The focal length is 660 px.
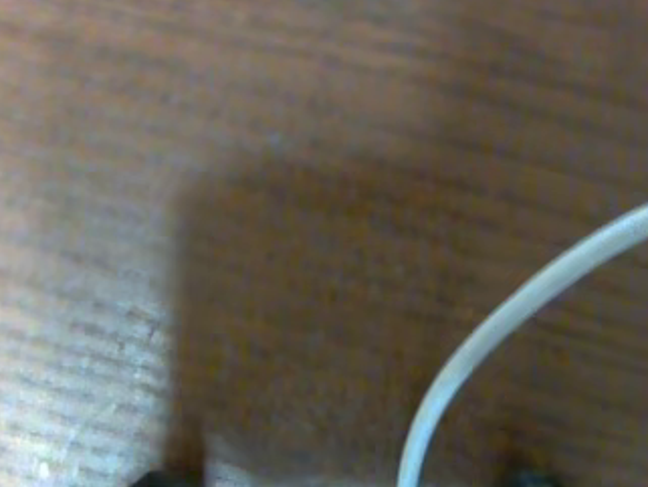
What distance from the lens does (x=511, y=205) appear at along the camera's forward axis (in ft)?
0.291

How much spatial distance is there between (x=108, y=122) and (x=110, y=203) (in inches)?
0.42

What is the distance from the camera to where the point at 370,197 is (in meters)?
0.089

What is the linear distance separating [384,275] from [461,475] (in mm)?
32

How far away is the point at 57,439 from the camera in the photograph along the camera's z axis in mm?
96

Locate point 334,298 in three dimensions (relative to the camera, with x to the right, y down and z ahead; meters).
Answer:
(0.002, 0.008, 0.091)

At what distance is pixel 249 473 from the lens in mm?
95

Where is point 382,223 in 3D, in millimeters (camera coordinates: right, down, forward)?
(8, -3, 90)

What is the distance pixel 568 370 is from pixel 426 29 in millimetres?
51

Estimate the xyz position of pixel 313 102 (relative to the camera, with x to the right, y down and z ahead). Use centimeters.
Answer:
(-0.1, -1.9, 8.8)

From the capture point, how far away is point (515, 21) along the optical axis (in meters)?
0.086

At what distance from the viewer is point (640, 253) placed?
0.089 m

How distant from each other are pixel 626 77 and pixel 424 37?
0.027 m

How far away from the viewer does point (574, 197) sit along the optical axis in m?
0.088

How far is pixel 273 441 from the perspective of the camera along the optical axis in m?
0.094

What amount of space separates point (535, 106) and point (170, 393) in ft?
0.211

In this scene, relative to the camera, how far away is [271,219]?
0.297 ft
